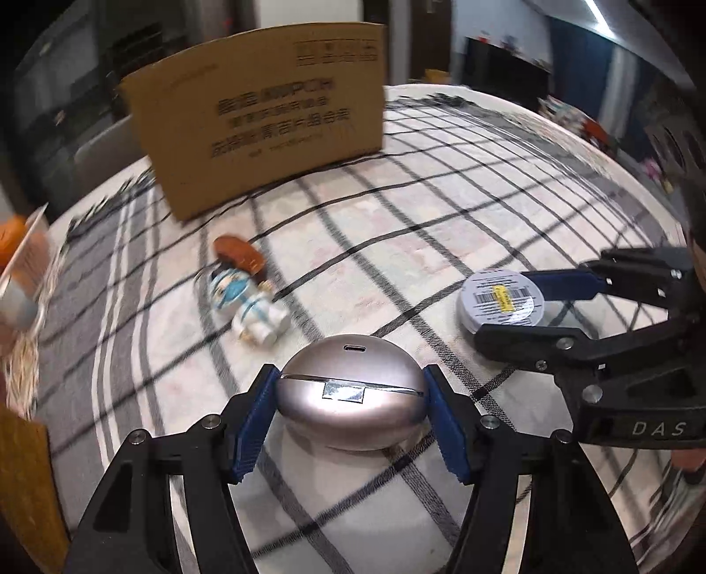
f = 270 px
Prompt: which one closer to camera, pixel <546, 473> or the silver egg-shaped case seen at <351, 393>?
Response: pixel <546, 473>

Prompt: Depth comparison between pixel <449, 258> and pixel <380, 116>: which is farther?
Response: pixel <380, 116>

Prompt: Is pixel <505, 152> in excess of 0.64 metres from the lens? Return a boolean.
Response: false

Prompt: Between the silver egg-shaped case seen at <351, 393> and pixel <546, 473>, what's the distance, in m?
Response: 0.071 metres

Prompt: How far is pixel <301, 445> to pixel <505, 152>, in m?
Response: 0.415 metres

Prompt: What depth does the camera see pixel <268, 478> at, in m?
Response: 0.099 metres

Prompt: Does pixel <301, 445> fall at a range of less than 0.27 metres from the camera? Return a boolean.
Response: true

